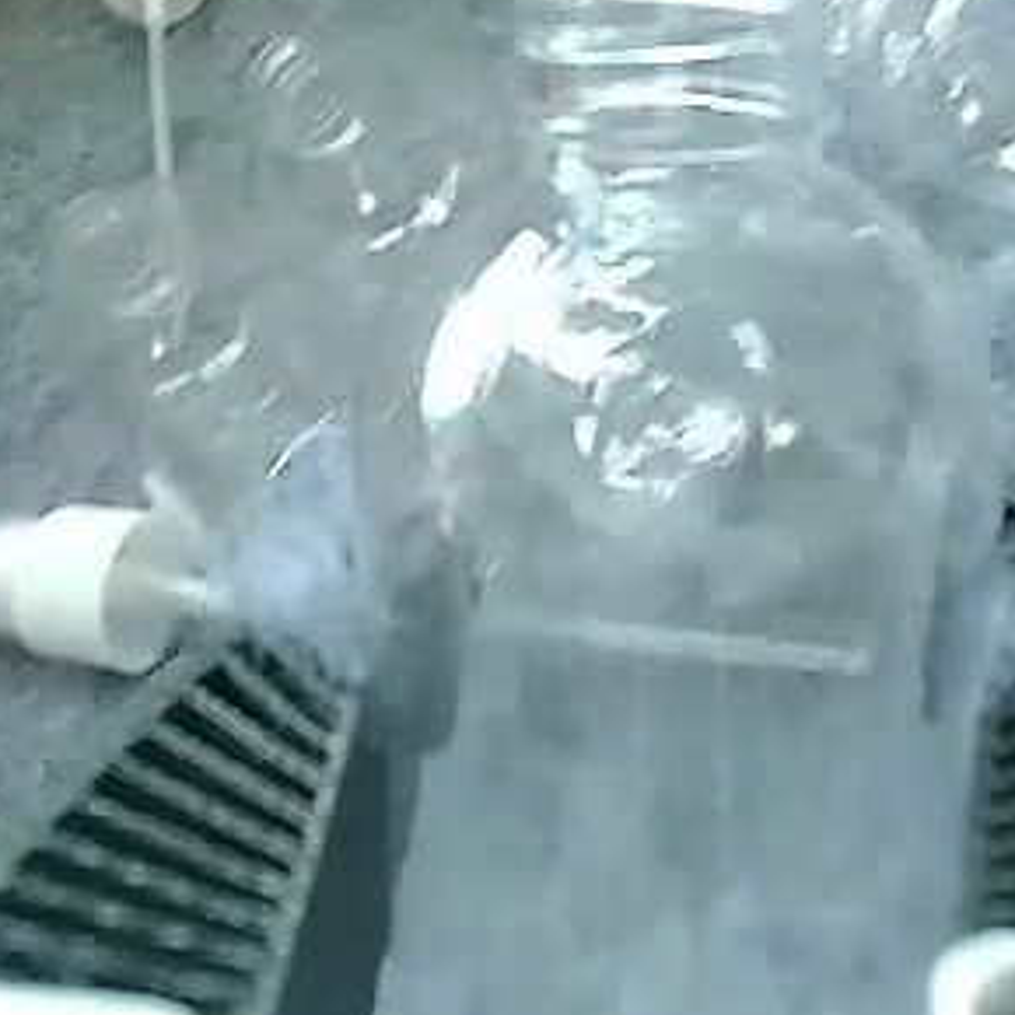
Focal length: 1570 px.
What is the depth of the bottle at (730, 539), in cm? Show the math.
Physical span: about 3.7 cm
Opposite edges: (451, 520), (988, 557)
Apparent span = sqrt((988 - 451)^2 + (557 - 520)^2) = 538 px
Distance = focal length * physical span / apparent span = 1570 * 3.7 / 538 = 10.8 cm
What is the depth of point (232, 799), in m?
0.101
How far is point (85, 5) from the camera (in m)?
0.357
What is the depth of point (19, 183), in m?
0.323
